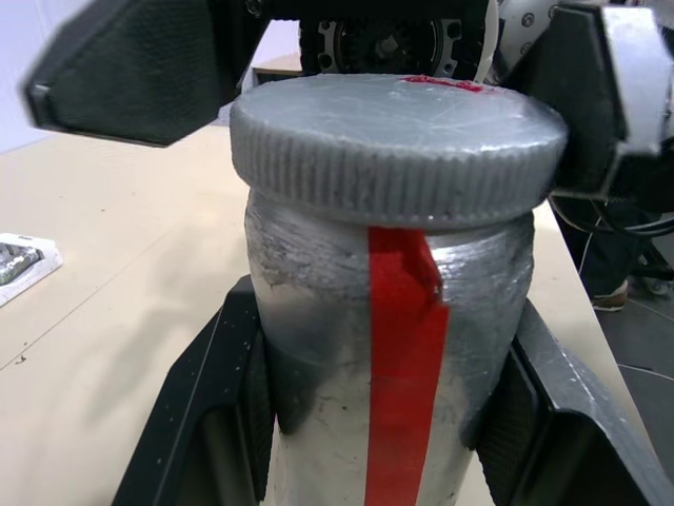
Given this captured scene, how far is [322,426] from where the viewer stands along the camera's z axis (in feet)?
0.220

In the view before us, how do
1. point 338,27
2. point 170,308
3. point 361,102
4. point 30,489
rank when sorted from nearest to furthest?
point 361,102 < point 338,27 < point 30,489 < point 170,308

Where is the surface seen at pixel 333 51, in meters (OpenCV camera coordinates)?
(-0.001, -0.061, 0.125)

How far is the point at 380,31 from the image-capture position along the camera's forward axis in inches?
4.87

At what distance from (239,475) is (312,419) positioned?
0.014m

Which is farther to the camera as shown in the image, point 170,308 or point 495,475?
point 170,308

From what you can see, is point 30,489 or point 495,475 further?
point 30,489

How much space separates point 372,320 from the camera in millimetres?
56

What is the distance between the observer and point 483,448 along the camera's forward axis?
73 mm

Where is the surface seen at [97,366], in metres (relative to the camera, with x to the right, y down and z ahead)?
(-0.163, 0.077, 0.279)

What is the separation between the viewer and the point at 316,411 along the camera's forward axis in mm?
66

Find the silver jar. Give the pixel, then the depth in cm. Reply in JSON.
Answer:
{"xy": [368, 349], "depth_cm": 5.8}

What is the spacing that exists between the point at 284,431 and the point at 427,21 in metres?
0.109

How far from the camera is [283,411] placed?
7.4cm

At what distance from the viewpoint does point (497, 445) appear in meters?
0.068

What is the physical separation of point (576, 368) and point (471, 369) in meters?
0.017

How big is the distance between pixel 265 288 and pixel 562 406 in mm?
45

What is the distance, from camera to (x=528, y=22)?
5.59 inches
